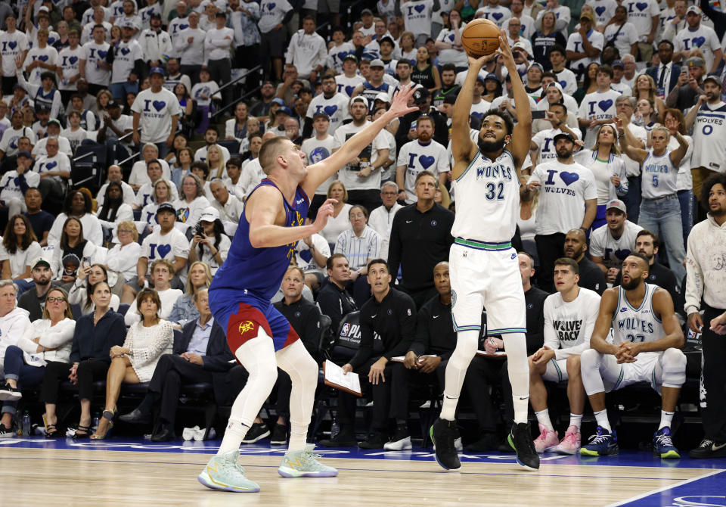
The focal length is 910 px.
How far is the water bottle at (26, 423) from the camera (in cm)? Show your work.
Edges: (26, 411), (26, 437)
Actual size ≈ 29.5 cm
Size in pixels = 437 - 411 = 26 px
Depth = focal length * actual size / size in pixels = 910 * 29.5 / 26 = 1032.5 cm
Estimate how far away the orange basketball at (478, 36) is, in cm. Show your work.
Edges: (478, 18), (478, 58)
Actual size ≈ 26.6 cm
Size in pixels = 58 - 18 = 40 px
Depth = focal length * actual size / size in pixels = 910 * 26.6 / 40 = 605.1 cm
